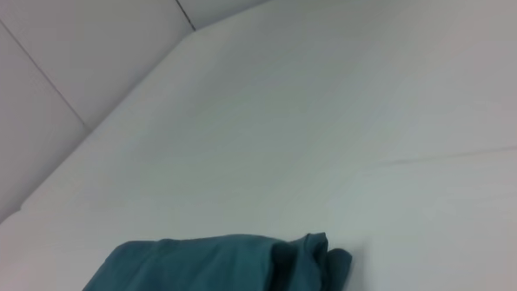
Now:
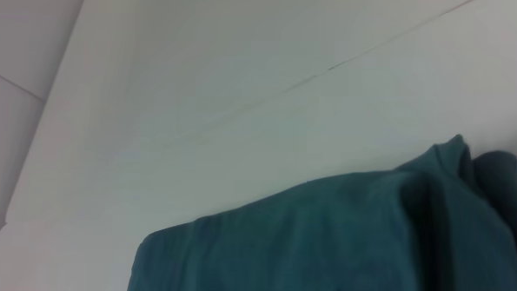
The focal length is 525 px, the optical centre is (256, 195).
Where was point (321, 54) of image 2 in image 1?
[288, 162]
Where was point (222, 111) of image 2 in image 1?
[213, 176]
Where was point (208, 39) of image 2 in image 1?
[227, 125]
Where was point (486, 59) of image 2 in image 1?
[368, 200]
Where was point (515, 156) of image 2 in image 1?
[351, 256]
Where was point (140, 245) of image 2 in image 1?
[117, 246]
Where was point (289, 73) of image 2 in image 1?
[265, 167]
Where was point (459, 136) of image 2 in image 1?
[323, 233]
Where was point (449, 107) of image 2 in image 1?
[337, 219]
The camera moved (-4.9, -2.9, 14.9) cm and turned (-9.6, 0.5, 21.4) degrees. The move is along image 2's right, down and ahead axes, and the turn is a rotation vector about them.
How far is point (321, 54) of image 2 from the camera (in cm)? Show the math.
Same point in image 1: (288, 162)
Lens distortion: small
With the camera's turn undone = (288, 162) rotated by (9.6, -0.5, -21.4) degrees = (253, 65)
Disparity in x = 253 - 321 = -68 px
Pixels from centre = 253 - 256 = -3 px
Depth = (focal length * move right - pixels from centre * move ahead) / disparity = (525 * (-4.9) - (-3) * 14.9) / (-68) = (-2572.5 - (-44.7)) / (-68) = -2527.8 / (-68) = 37.2 cm
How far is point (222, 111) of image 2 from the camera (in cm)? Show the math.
Same point in image 1: (213, 176)
Lens distortion: small
With the camera's turn undone = (213, 176) rotated by (9.6, -0.5, -21.4) degrees = (187, 107)
Disparity in x = 187 - 222 = -35 px
Pixels from centre = 187 - 256 = -69 px
Depth = (focal length * move right - pixels from centre * move ahead) / disparity = (525 * (-4.9) - (-69) * 14.9) / (-35) = (-2572.5 - (-1028.1)) / (-35) = -1544.4 / (-35) = 44.1 cm
